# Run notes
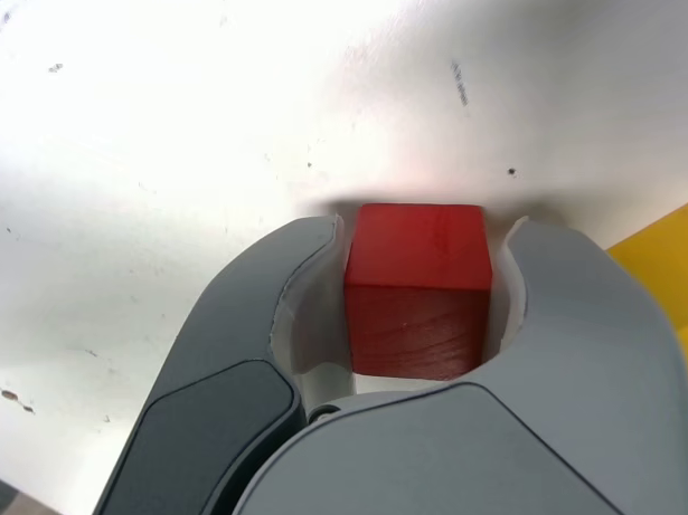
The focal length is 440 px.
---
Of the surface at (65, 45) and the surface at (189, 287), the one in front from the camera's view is the surface at (65, 45).
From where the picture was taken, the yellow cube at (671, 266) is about 123 mm away.
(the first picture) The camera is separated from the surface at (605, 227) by 140 mm.
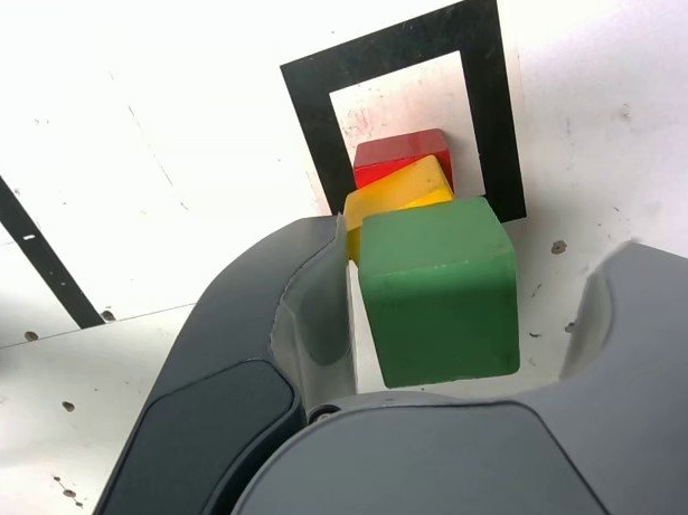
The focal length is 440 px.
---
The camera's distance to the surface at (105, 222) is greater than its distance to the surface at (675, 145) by 43 mm.
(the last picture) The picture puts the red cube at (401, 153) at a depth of 186 mm.
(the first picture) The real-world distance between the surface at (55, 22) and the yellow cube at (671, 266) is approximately 191 mm.
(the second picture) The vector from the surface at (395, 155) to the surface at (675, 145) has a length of 136 mm.
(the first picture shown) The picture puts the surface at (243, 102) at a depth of 133 mm.
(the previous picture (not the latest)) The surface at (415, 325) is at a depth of 121 mm.
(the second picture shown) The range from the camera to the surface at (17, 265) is 268 mm.
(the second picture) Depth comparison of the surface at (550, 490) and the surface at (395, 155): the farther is the surface at (395, 155).
